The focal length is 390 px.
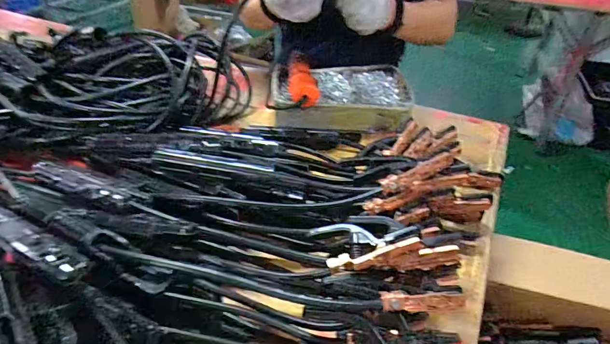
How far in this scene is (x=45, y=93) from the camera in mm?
576

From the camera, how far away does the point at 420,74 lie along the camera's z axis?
2428 millimetres

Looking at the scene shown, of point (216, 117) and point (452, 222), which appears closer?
point (452, 222)

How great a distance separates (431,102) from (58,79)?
2234 millimetres

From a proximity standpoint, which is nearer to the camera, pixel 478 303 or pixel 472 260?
pixel 478 303

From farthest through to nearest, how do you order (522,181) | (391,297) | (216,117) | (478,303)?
(522,181)
(216,117)
(478,303)
(391,297)

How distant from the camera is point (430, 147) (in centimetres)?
59.2

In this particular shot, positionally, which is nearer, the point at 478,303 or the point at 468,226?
the point at 478,303

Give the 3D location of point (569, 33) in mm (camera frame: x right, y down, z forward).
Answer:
(1172, -614, 1706)

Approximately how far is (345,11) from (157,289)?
0.49m

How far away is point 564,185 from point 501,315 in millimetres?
1335

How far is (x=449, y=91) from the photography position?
2.40 metres

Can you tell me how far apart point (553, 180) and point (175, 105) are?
66.27 inches

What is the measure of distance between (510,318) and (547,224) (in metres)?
1.31

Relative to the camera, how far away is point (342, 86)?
0.74 meters

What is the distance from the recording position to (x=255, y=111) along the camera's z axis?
747mm

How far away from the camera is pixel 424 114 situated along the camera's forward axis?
770 millimetres

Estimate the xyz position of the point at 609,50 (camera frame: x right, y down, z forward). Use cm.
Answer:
(180.1, -71.5, 227.8)

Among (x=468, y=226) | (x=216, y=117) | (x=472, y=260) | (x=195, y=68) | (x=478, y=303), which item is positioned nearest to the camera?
(x=478, y=303)

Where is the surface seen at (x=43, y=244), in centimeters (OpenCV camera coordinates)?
(-22.2, 6.1, 32.7)

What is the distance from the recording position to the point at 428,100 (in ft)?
8.06

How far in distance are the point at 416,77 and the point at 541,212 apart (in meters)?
1.12

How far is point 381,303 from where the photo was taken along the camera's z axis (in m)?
0.34
